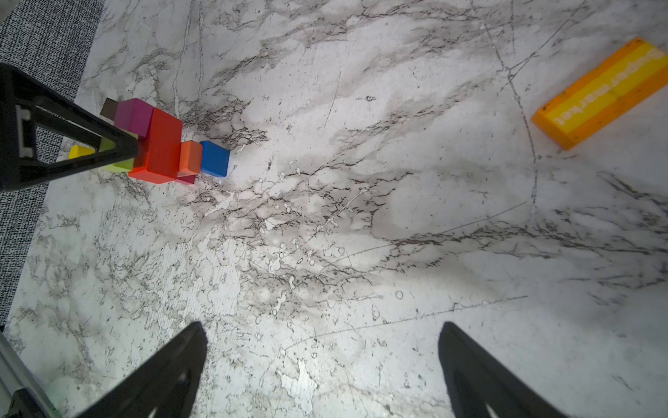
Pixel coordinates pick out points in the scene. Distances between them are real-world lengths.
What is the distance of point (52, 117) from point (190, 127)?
142 mm

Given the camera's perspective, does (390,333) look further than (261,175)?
No

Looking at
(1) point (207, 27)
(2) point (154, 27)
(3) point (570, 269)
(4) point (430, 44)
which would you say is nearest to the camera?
(3) point (570, 269)

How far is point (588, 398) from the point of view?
0.14 meters

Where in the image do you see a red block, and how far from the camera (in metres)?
(161, 146), 0.217 metres

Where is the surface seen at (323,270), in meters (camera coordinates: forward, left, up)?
(0.205, 0.010, -0.049)

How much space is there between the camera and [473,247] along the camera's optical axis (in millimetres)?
167

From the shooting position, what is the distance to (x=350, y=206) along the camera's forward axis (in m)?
0.20

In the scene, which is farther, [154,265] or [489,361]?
[154,265]

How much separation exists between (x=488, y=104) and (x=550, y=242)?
0.10 metres

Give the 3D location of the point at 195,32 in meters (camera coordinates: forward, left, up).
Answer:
(0.335, 0.204, 0.243)

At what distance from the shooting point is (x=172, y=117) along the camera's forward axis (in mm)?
229

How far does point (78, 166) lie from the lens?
0.530ft

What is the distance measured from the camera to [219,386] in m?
0.23

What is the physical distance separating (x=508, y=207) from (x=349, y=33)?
0.657 ft

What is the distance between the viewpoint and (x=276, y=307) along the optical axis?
0.22 metres

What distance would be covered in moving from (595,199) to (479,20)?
142 mm

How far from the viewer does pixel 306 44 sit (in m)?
0.25

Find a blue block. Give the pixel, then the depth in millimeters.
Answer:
(214, 159), 252 millimeters
